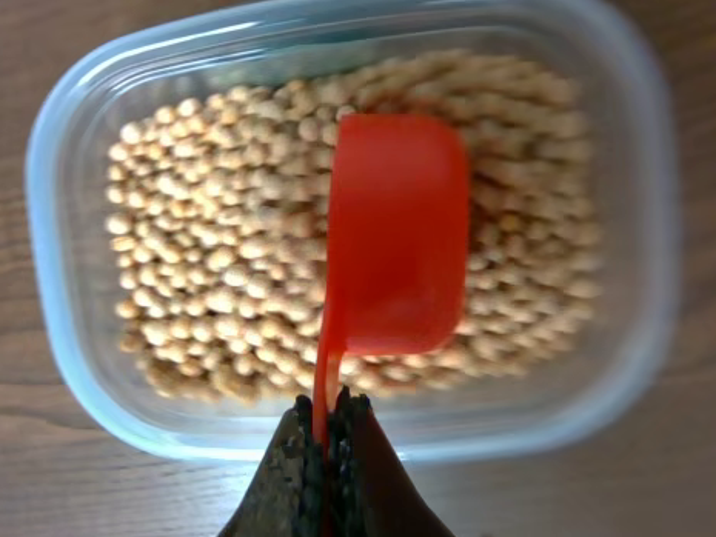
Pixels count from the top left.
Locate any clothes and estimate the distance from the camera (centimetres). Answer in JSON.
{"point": null, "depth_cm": null}
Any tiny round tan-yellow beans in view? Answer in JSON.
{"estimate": true}
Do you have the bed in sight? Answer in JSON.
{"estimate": false}
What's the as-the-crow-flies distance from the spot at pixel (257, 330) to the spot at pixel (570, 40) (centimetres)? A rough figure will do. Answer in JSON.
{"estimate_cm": 11}
